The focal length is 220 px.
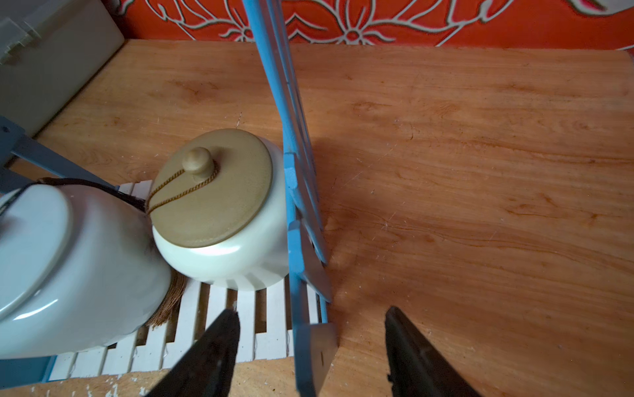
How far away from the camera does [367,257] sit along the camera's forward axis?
248 millimetres

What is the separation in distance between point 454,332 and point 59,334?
12.77 inches

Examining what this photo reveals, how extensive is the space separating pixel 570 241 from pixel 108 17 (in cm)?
88.7

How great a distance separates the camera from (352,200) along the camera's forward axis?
282 mm

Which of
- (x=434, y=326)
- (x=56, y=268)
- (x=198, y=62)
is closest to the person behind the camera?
(x=56, y=268)

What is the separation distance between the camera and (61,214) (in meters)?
0.165

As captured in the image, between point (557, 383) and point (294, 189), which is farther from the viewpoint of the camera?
point (557, 383)

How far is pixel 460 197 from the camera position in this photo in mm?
264

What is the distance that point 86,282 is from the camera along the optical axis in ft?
0.546

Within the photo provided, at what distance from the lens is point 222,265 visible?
6.46 inches

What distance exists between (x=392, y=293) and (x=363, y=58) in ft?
1.216

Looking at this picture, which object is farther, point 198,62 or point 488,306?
point 198,62

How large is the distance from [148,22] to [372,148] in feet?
2.079

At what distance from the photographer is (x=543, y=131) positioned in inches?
11.32

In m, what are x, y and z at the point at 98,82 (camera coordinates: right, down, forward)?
(-0.477, -0.233, 0.498)

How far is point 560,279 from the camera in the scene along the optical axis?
8.42 inches

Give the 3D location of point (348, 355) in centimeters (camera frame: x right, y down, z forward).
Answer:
(3.6, 14.3, 21.1)
